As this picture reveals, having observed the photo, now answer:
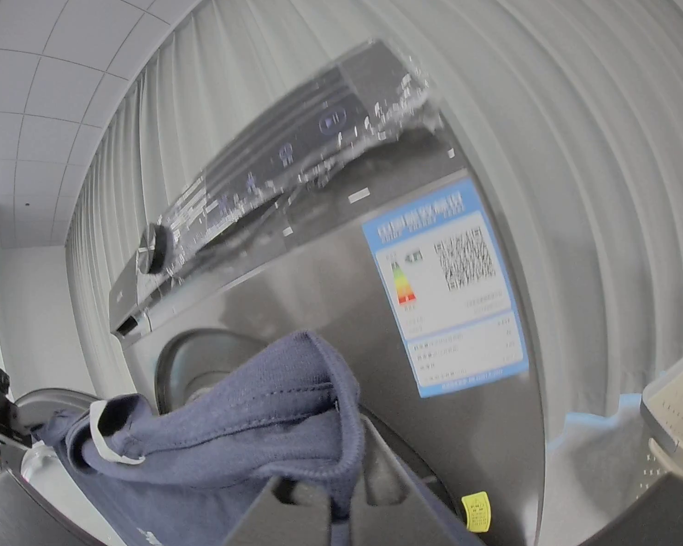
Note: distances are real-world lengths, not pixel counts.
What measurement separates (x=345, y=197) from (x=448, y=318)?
101mm

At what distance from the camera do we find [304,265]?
0.171 m

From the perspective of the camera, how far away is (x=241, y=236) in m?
0.190

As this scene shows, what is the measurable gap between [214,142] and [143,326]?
86.3 cm

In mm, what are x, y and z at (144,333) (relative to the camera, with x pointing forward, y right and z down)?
(302, -313, 93)

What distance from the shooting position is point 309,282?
171 millimetres

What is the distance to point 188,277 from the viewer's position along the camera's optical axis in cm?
22.6

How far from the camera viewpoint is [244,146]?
0.608ft

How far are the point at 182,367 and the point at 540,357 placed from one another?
1.257 ft

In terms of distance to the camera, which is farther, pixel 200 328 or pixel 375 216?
pixel 200 328

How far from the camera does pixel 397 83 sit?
0.129 m

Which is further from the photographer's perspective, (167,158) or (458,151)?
(167,158)

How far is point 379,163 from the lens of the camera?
5.67 inches

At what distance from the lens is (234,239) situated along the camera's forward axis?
19.3 cm

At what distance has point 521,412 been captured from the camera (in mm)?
116

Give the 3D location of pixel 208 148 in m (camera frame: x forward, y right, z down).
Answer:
(0.866, -0.558, -0.537)

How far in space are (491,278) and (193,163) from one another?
3.843 ft

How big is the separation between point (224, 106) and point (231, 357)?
1083 mm

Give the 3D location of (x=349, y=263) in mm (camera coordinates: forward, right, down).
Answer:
(158, 5, -6)

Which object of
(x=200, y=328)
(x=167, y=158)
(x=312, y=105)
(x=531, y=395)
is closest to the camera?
(x=531, y=395)

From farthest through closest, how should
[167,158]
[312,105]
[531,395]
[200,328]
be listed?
[167,158]
[200,328]
[312,105]
[531,395]

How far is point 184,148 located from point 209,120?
18.6 cm
